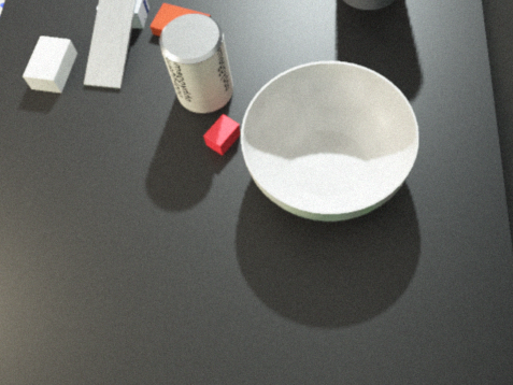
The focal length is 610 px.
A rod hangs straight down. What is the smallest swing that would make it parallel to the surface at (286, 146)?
61°.
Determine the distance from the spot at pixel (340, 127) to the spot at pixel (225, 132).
14 cm.
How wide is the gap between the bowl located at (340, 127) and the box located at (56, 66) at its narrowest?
27 cm.
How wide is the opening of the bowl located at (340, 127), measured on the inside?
19 cm.
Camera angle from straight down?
26°.
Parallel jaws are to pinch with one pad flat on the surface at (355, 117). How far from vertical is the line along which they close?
35°.
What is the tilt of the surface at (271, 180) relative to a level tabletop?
41°.
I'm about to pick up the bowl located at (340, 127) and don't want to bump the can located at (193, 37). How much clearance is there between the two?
6 cm.
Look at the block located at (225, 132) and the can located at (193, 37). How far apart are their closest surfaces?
2 cm.
